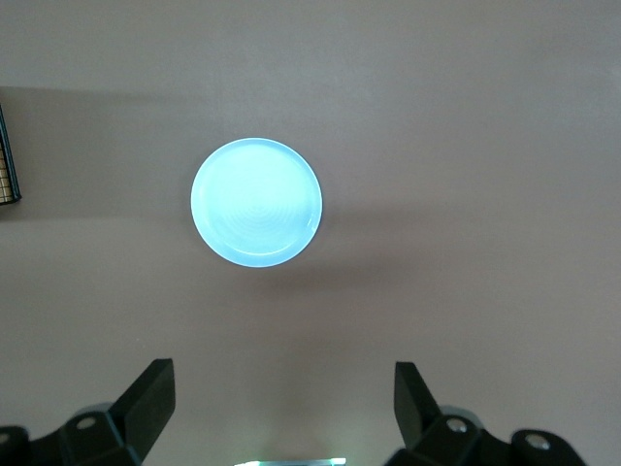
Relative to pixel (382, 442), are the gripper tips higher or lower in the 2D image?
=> Higher
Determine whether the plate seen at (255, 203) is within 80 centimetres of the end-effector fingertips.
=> Yes
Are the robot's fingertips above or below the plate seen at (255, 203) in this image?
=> Below
